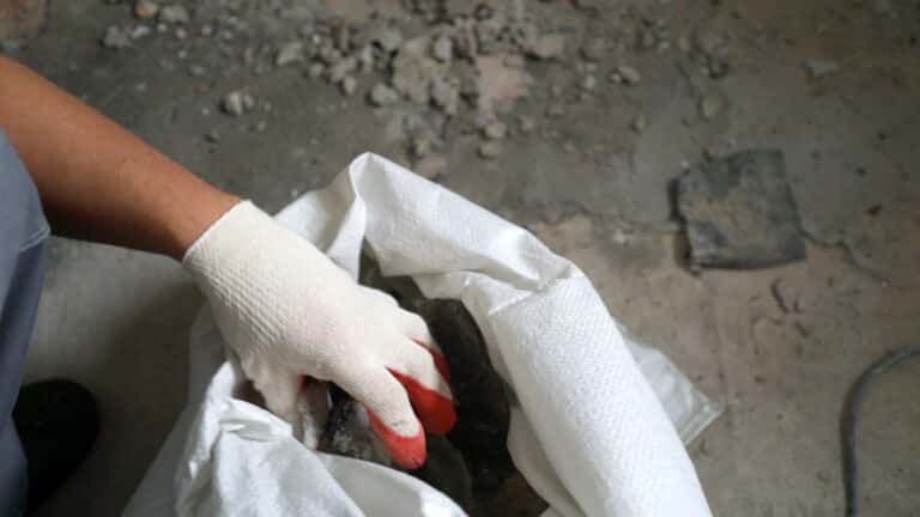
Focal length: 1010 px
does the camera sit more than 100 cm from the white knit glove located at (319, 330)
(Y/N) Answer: N
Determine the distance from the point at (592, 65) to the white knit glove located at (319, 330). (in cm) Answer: roughly 53.6 cm
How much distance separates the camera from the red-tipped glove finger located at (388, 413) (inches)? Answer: About 25.4 in.
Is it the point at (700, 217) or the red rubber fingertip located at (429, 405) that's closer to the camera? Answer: I'd say the red rubber fingertip located at (429, 405).
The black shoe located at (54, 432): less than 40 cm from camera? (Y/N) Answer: N
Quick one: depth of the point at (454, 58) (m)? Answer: That's 1.069 m.
